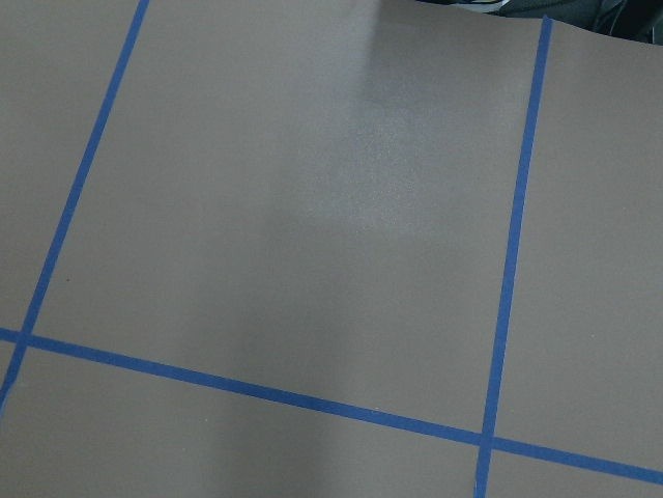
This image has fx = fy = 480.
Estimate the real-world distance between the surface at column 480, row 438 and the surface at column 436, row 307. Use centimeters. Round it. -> 11 cm
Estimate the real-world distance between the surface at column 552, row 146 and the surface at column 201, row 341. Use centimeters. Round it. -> 37 cm
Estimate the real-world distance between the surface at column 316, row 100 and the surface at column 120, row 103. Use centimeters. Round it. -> 19 cm
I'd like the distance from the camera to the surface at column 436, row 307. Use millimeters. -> 420 mm
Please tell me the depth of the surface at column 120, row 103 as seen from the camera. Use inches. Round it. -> 18 in
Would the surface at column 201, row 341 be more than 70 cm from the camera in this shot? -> no
